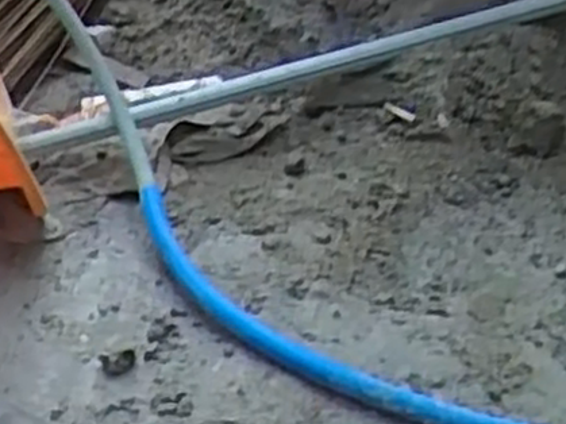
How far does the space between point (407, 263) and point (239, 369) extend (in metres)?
0.197

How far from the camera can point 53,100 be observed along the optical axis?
1.103 meters

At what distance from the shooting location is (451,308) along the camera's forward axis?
826 millimetres

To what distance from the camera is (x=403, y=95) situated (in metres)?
1.014

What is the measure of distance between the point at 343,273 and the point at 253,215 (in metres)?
0.108

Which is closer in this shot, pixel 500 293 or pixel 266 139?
pixel 500 293

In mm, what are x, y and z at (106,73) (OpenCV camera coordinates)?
(-187, -147, 1069)

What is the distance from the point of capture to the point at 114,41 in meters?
1.130

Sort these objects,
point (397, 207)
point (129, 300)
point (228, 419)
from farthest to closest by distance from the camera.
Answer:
1. point (397, 207)
2. point (129, 300)
3. point (228, 419)

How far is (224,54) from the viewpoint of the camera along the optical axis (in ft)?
3.616

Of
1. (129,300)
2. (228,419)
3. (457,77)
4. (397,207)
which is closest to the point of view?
(228,419)

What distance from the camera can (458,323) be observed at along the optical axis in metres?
0.811

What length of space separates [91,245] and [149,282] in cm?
8.3

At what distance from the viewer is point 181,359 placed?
762 millimetres

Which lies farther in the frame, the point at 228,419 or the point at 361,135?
the point at 361,135

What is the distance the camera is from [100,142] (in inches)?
37.97

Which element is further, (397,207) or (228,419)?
(397,207)

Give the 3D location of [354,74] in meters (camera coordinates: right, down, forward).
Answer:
(0.070, -0.136, 1.034)

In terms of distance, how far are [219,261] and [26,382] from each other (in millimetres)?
196

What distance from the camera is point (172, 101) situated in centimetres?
100.7

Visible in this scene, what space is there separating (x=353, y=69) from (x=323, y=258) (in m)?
0.250

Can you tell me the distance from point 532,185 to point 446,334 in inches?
9.08

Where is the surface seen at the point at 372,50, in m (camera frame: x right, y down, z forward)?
(0.086, -0.159, 1.031)
